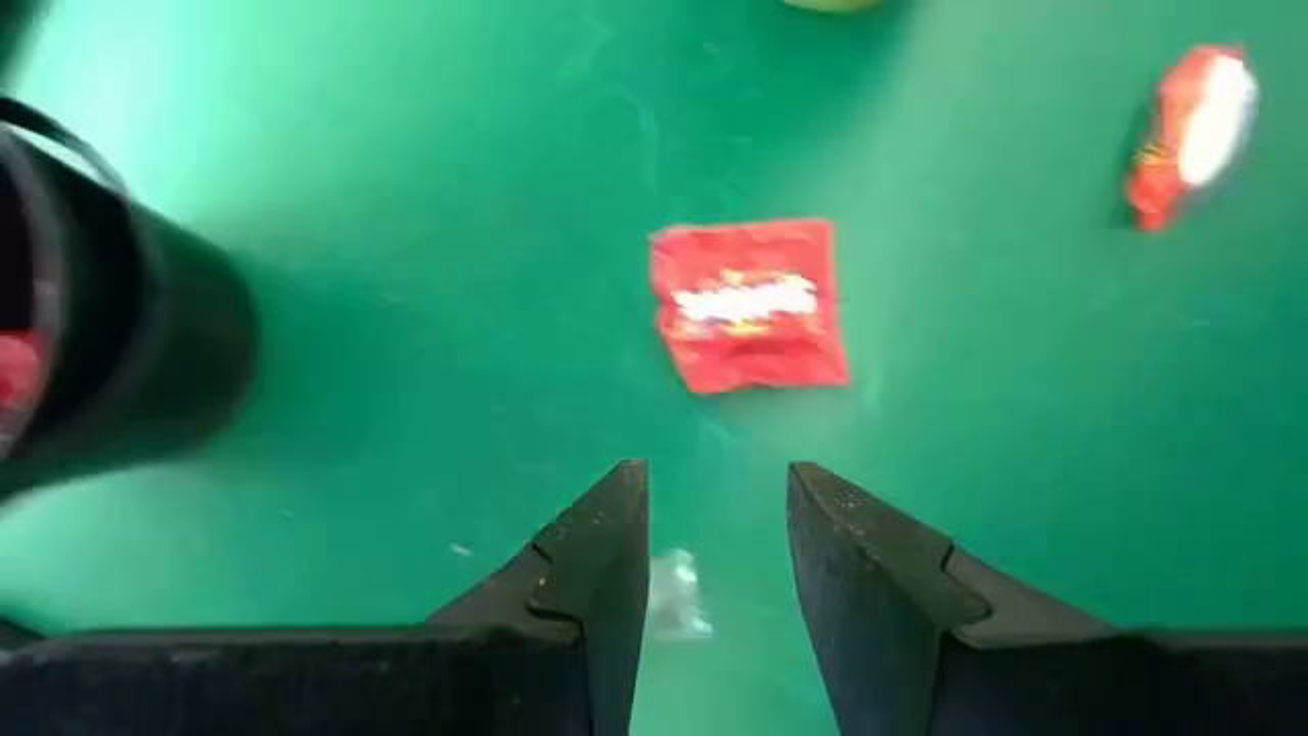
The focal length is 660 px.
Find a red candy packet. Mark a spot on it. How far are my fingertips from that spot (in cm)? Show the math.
Where the fingertips would meet: at (721, 490), depth ≈ 11.0 cm
Red candy packet: at (742, 274), depth ≈ 28.8 cm
Ahead = object depth - fingertip depth = 28.8 - 11.0 = 17.8 cm
Right of the fingertips ≈ 2.6 cm
Down from the fingertips ≈ -6.2 cm
Distance = sqrt(ahead^2 + right^2 + down^2) = sqrt(17.8^2 + 2.6^2 + (-6.2)^2) = 19.0 cm
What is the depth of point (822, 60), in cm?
30.2
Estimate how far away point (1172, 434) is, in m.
0.28
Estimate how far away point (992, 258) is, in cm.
29.3
